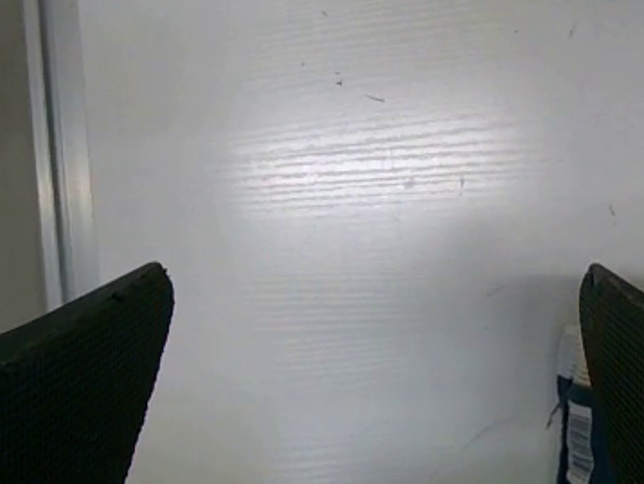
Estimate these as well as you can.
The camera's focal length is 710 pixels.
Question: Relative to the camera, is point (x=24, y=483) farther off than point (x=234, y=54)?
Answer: Nope

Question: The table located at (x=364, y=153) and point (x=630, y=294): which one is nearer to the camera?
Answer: Point (x=630, y=294)

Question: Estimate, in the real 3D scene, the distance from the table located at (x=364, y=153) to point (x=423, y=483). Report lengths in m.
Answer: About 0.19m

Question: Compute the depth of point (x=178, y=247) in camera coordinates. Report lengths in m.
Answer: About 0.43m

